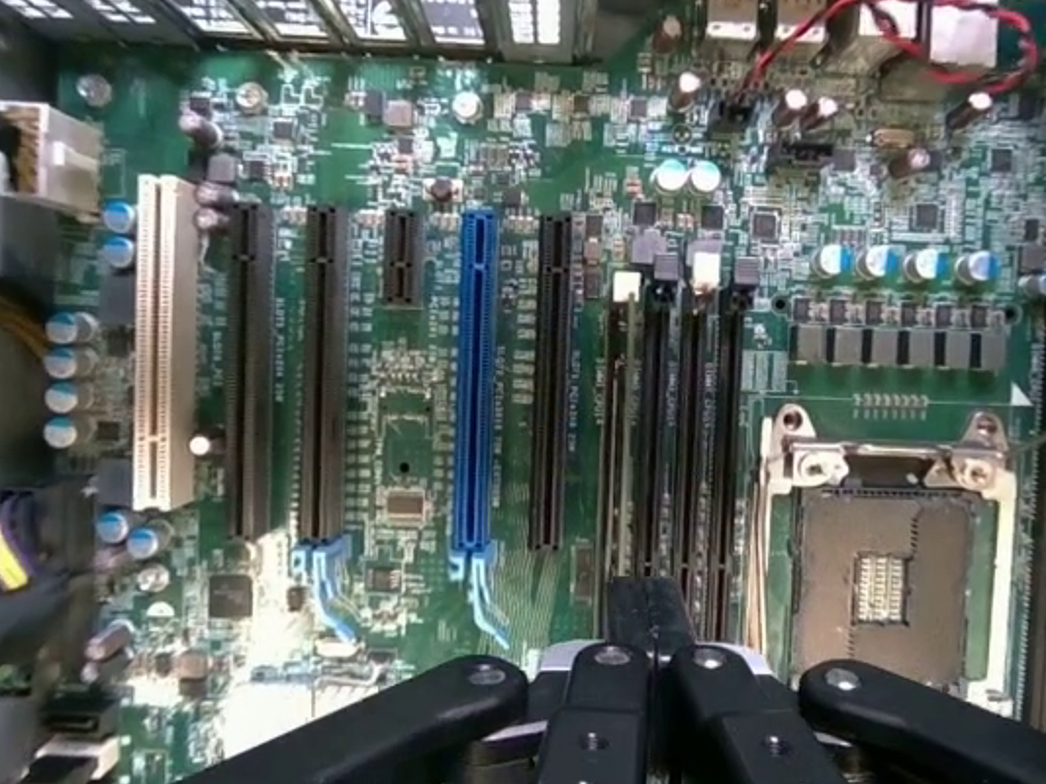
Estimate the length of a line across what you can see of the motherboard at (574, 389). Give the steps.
Actual span ≈ 27.1 cm
Opposite edges: (47, 427), (1043, 357)
Apparent span = sqrt((1043 - 47)^2 + (427 - 357)^2) = 998 px
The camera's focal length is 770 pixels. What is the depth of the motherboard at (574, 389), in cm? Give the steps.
Distance = focal length * actual span / apparent span = 770 * 27.1 / 998 = 20.9 cm
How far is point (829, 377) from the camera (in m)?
0.215
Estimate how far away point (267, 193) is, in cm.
20.7
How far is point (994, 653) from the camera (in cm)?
22.0
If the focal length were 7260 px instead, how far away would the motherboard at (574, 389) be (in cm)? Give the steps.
Distance = focal length * actual span / apparent span = 7260 * 27.1 / 998 = 197.1 cm
